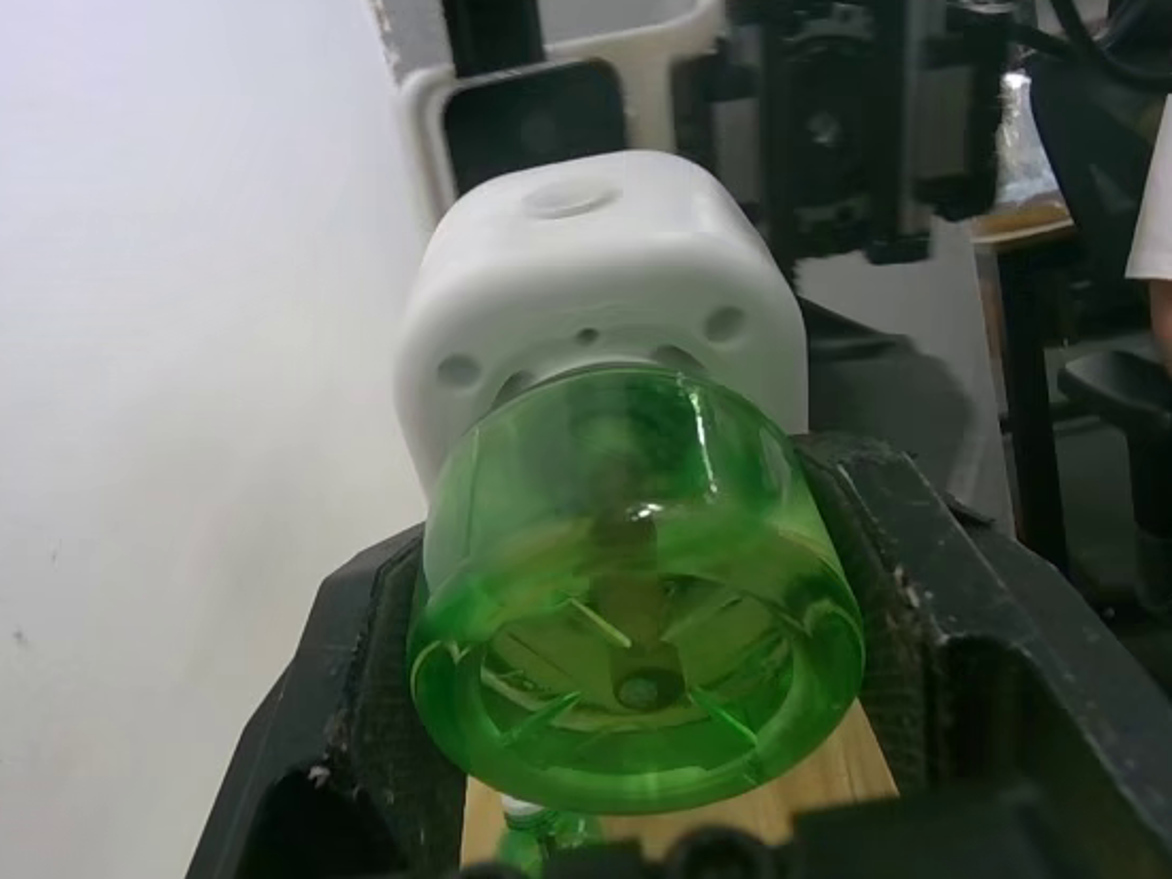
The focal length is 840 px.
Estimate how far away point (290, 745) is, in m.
0.06
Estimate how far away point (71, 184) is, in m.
0.37
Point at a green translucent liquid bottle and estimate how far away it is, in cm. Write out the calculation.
Position in the image: (637, 635)
Edge pixels: (531, 393), (696, 806)
Size in the image = √((696 − 531)² + (806 − 393)²) = 445 px
True size ≈ 4.5 cm
Depth = focal length × true size ÷ size in the image = 840 × 4.5 ÷ 445 = 8.5 cm
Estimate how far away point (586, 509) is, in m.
0.07
